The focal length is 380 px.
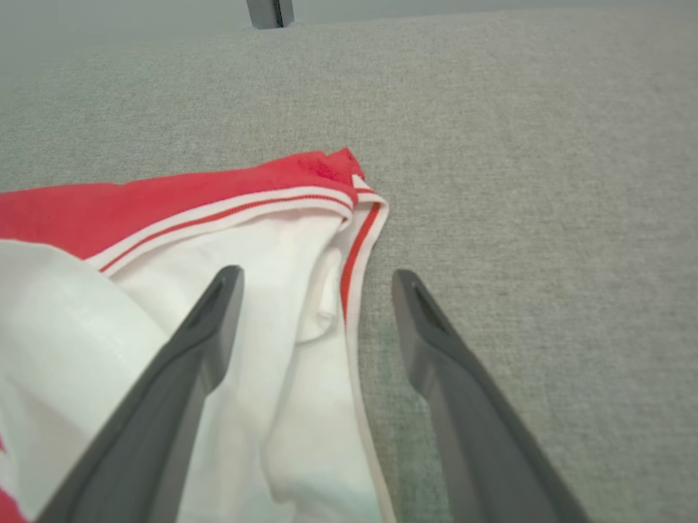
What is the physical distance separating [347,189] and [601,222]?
10.0 cm

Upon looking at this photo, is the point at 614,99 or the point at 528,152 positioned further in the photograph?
the point at 614,99

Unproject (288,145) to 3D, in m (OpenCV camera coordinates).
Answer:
(-0.030, -0.058, 0.183)

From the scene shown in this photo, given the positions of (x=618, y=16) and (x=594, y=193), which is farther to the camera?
(x=618, y=16)

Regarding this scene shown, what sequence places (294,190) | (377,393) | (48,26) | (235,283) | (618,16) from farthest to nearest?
(48,26) → (618,16) → (294,190) → (377,393) → (235,283)

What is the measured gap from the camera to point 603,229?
15.0 cm

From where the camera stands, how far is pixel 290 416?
11.3 centimetres

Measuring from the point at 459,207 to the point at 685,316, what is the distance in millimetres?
83

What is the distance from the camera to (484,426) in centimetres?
6.6

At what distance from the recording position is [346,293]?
136 millimetres

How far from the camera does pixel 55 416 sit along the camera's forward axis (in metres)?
0.10

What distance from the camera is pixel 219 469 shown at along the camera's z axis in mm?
98

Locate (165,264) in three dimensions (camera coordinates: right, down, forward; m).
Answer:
(-0.069, 0.001, 0.136)

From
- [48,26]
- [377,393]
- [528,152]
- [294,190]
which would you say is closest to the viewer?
[377,393]

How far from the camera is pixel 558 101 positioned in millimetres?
198

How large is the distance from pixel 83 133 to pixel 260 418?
195 mm

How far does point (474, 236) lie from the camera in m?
0.15

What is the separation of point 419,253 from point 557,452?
2.94 inches

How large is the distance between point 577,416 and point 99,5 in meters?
0.72

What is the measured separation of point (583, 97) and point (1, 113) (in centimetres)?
35.1

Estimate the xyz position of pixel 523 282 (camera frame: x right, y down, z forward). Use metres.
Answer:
(0.061, 0.007, 0.138)

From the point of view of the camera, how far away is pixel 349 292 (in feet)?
0.45
